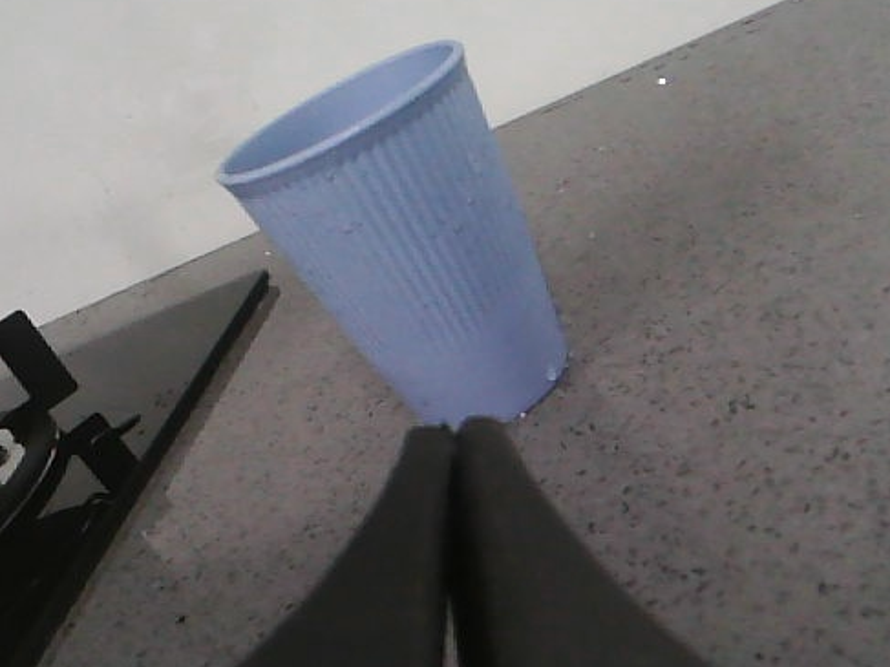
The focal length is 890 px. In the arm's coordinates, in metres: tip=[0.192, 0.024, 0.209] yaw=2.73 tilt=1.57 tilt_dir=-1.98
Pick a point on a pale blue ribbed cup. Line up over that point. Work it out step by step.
Pale blue ribbed cup: pixel (377, 183)
Going straight down, the gripper lands: below the image
Offset right in the image ≈ -0.016 m
Offset up in the image ≈ 0.130 m
Image right, in the arm's axes = (cos(yaw), sin(yaw)) = (cos(2.73), sin(2.73)) = (-0.916, 0.400)
Image up, in the arm's axes = (-sin(yaw), cos(yaw)) = (-0.400, -0.916)
Move = offset right × image right + offset up × image up = -0.016 × (-0.916, 0.400) + 0.130 × (-0.400, -0.916) = (-0.037, -0.125) m
New position = tip + move = (0.192, 0.024) + (-0.037, -0.125) = (0.155, -0.101) m
Distance to move = √((-0.037)² + (-0.125)²) = 0.130 m
Lined up to begin with (within 0.02 m)? 0.130 ≥ 0.02, so no
